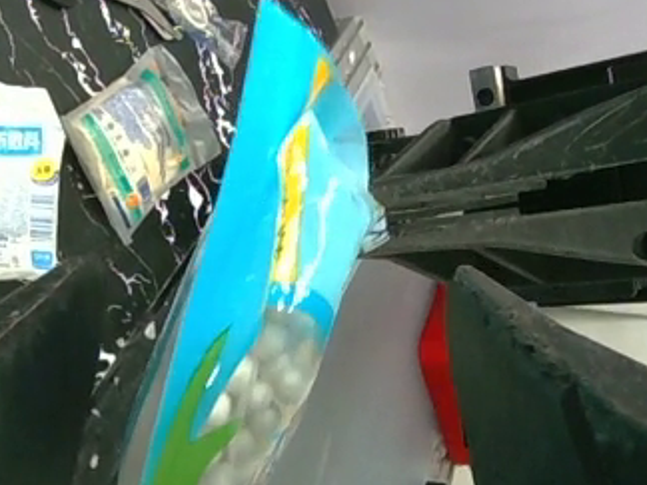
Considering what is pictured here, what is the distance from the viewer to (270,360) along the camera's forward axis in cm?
9.6

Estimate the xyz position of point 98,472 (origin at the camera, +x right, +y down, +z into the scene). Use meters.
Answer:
(-0.139, 0.141, 0.489)

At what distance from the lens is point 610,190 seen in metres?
0.215

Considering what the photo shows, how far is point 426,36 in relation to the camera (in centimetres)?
89.0

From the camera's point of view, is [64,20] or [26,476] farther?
[64,20]

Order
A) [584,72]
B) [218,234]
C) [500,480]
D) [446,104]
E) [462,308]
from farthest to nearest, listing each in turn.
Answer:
[446,104] → [584,72] → [462,308] → [500,480] → [218,234]

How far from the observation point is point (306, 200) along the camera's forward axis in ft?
0.318

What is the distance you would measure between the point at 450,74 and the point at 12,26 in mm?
580

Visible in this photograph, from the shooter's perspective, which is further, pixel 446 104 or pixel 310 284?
pixel 446 104

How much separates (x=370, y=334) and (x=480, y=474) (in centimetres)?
75.1

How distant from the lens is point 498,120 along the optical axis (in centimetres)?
23.7

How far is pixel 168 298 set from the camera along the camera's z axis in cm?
55.8

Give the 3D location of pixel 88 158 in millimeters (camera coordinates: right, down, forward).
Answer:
(-145, -52, 475)

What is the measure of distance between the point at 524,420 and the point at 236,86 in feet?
1.937

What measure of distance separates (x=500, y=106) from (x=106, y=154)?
30.8 cm

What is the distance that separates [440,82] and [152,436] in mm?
880

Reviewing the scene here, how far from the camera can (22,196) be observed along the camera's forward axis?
1.379 feet

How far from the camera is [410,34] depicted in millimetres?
894

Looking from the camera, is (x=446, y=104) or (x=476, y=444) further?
(x=446, y=104)

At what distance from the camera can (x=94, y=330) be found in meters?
0.138

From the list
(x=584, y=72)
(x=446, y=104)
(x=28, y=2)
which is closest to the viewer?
(x=584, y=72)

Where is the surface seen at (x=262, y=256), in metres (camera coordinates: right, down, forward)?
(-0.007, 0.002, 0.090)

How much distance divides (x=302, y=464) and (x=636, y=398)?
0.655m
